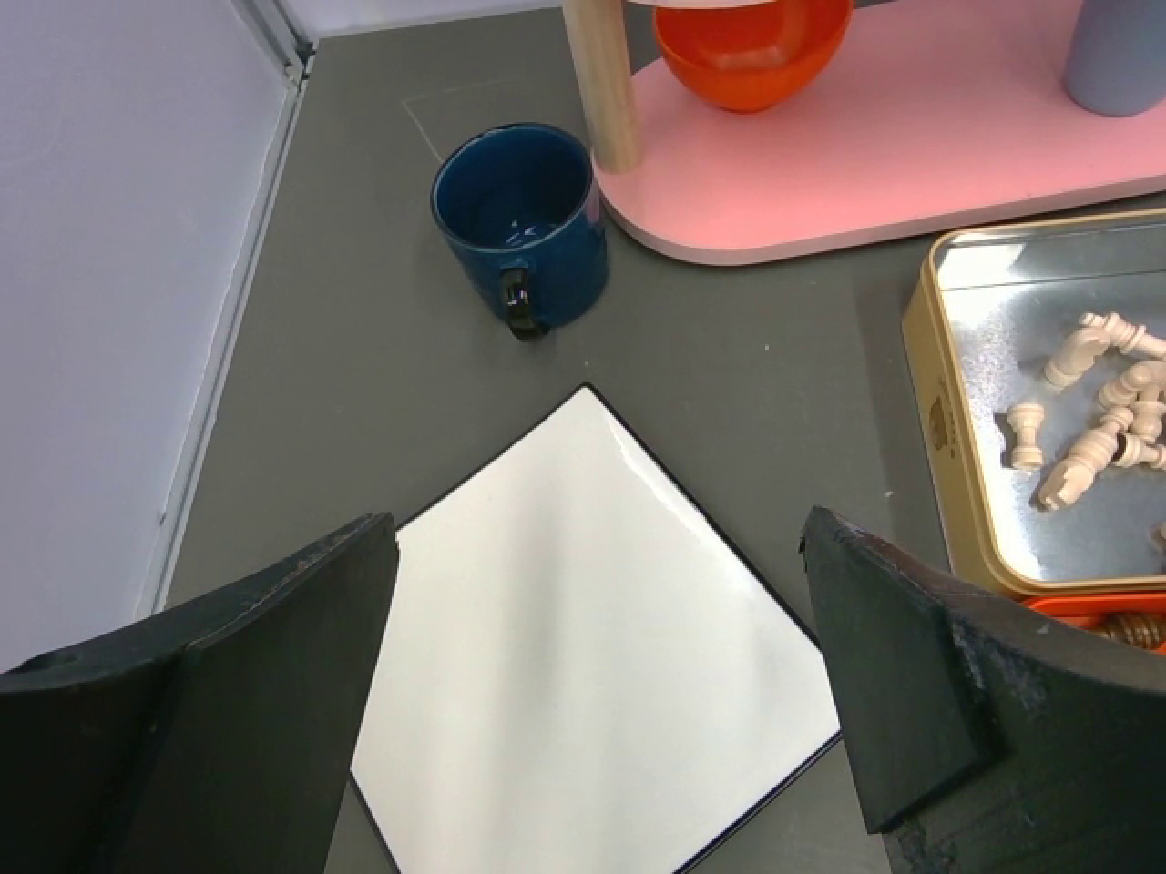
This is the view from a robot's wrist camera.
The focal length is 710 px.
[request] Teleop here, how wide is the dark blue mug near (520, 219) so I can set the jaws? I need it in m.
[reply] 0.08 m
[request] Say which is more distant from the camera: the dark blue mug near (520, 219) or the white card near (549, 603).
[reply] the dark blue mug
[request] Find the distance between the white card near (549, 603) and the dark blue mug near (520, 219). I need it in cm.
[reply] 24 cm
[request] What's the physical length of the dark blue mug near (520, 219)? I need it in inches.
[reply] 5 in
